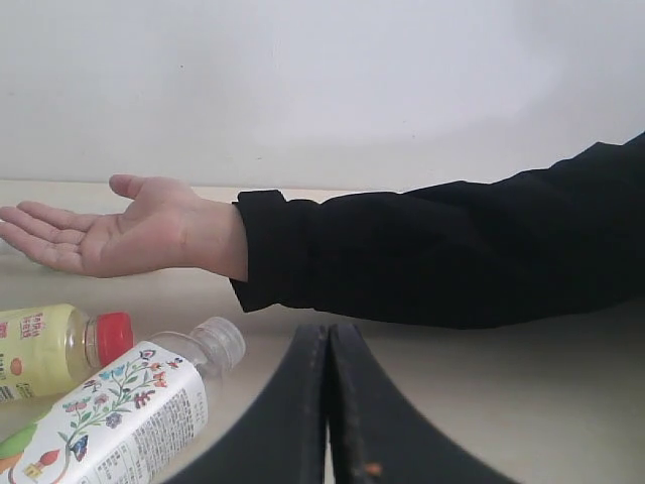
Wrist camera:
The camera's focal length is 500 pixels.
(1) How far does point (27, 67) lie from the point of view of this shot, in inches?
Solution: 25.2
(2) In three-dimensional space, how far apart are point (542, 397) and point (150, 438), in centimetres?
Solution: 27.6
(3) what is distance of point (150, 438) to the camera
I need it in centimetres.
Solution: 26.3
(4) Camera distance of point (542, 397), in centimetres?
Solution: 37.1
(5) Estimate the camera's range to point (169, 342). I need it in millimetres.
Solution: 311
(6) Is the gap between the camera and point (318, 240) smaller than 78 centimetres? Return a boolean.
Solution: true
